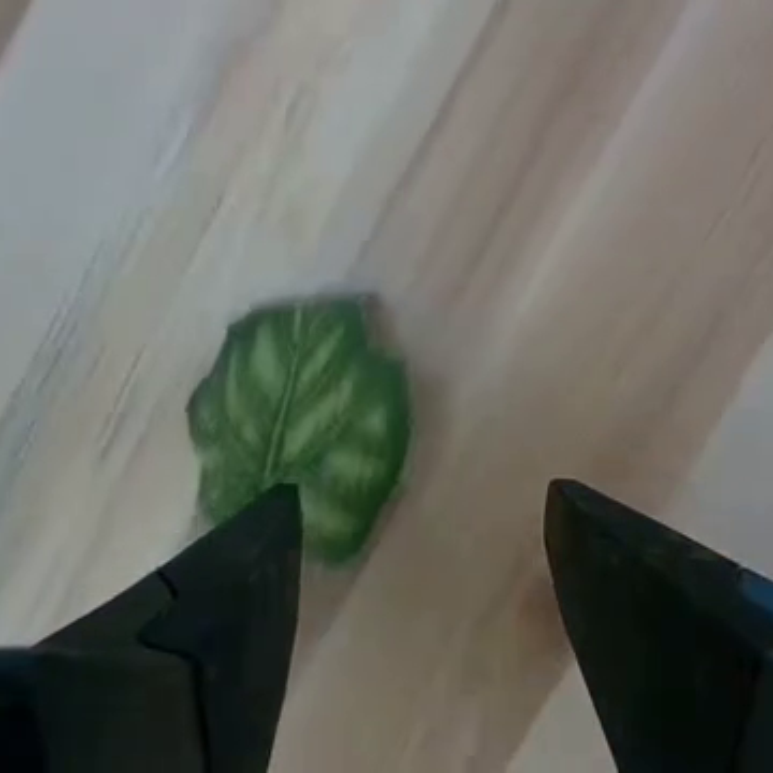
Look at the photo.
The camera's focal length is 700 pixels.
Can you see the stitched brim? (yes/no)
no

